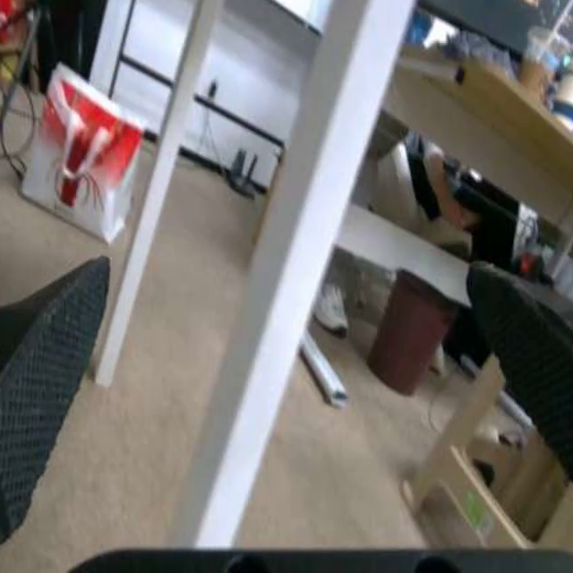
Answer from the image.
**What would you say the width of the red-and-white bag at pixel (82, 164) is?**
302 mm

